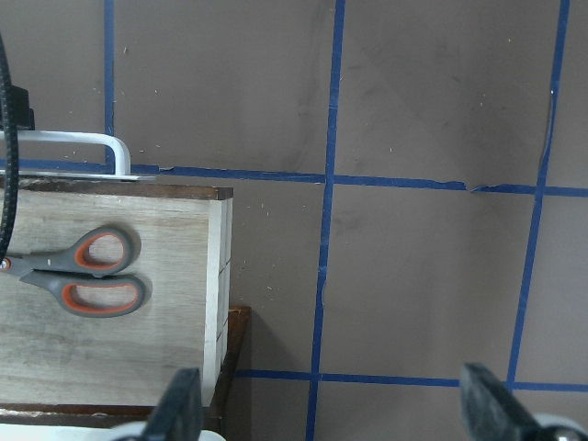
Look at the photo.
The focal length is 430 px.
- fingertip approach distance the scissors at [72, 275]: 7.7 in
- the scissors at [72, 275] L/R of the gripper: left
